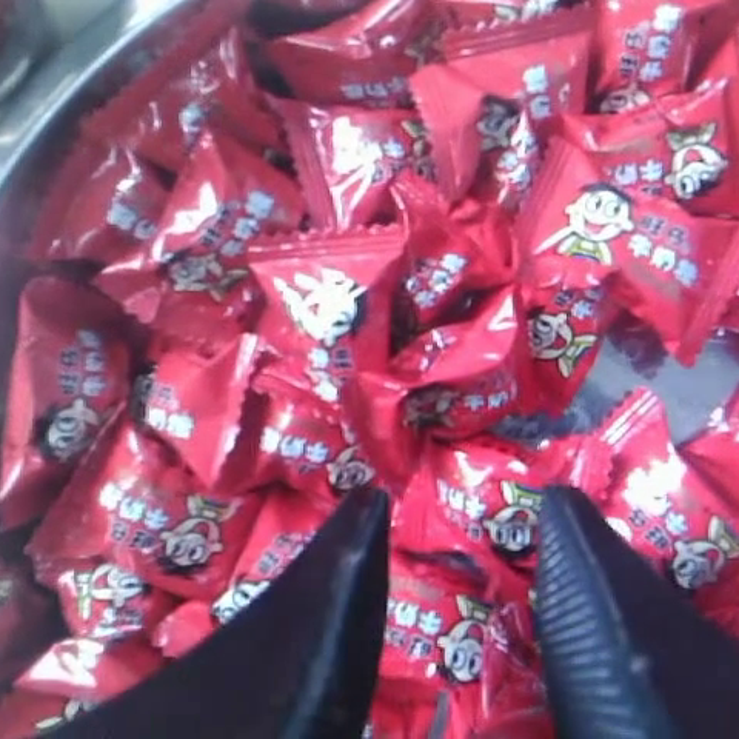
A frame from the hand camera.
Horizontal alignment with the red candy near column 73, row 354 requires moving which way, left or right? Left, no doubt.
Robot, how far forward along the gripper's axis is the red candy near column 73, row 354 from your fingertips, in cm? Estimated 3.6 cm.
